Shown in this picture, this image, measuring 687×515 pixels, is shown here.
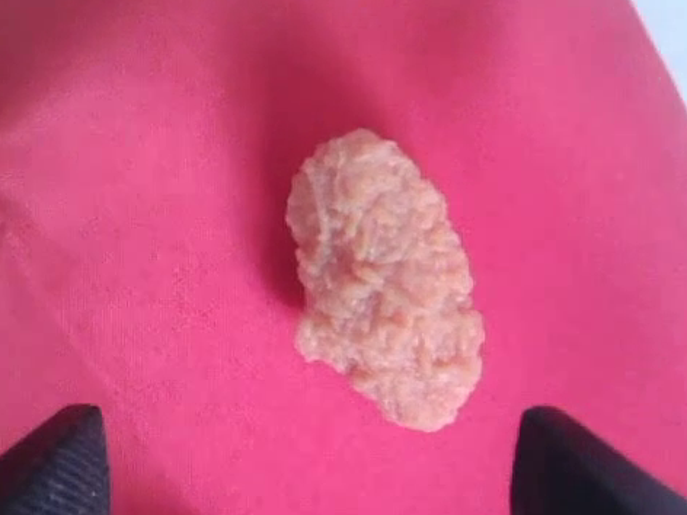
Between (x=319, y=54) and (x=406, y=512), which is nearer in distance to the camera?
(x=319, y=54)

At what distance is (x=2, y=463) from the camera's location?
0.092 metres

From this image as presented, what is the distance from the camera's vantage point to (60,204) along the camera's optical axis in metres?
0.163

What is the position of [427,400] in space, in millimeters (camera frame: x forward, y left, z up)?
(165, -19, -33)

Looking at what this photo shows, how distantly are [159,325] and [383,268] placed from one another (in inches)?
2.27

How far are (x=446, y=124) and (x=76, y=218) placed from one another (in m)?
0.089

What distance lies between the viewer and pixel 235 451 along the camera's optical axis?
17.9 centimetres

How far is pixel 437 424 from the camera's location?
169 mm

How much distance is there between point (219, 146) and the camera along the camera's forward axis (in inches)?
6.54

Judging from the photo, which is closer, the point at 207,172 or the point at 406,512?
the point at 207,172

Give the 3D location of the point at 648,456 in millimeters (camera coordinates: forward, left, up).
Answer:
(187, -77, -50)

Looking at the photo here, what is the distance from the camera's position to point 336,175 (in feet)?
0.496

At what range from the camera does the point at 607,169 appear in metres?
0.173

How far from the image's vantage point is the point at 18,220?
0.163 m

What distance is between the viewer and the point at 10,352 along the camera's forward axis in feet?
0.552

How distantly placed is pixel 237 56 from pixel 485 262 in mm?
76

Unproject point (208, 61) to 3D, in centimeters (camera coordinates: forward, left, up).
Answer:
(16.3, 3.1, 4.5)

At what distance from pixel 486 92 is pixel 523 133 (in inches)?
0.51

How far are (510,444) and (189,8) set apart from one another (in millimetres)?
132

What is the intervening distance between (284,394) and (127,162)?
0.068m
